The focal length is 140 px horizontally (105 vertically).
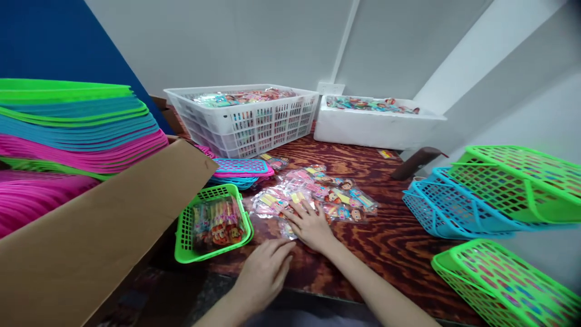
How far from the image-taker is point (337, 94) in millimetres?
937

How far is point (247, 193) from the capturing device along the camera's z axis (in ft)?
1.649

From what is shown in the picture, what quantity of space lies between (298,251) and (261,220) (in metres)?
0.140

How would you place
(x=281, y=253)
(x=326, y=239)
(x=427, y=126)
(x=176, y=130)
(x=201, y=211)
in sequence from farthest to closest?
(x=176, y=130)
(x=427, y=126)
(x=201, y=211)
(x=326, y=239)
(x=281, y=253)

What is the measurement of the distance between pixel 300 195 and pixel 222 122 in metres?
0.402

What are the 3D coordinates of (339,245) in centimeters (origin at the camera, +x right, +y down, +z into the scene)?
(12.0, 24.6, 31.8)

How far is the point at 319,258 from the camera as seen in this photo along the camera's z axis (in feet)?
1.150

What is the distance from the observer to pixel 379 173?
0.644m

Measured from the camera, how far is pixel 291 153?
0.731m

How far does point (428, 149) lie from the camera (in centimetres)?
49.4

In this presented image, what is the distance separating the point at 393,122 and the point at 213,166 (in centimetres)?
80.0

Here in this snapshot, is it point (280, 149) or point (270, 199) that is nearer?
point (270, 199)

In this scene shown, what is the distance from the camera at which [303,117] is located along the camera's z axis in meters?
0.771

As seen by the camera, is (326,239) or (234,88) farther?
(234,88)

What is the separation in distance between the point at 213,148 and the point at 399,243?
0.775m

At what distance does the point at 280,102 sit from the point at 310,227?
593 mm

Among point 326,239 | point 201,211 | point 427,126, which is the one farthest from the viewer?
point 427,126

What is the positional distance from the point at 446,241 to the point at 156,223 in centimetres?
73.0

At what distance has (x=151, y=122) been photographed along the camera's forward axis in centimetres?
27.4

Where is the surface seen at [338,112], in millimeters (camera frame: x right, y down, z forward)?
(251, -321, 672)

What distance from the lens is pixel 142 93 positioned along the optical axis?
0.441 metres

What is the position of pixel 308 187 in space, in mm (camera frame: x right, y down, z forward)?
(75, 109, 482)
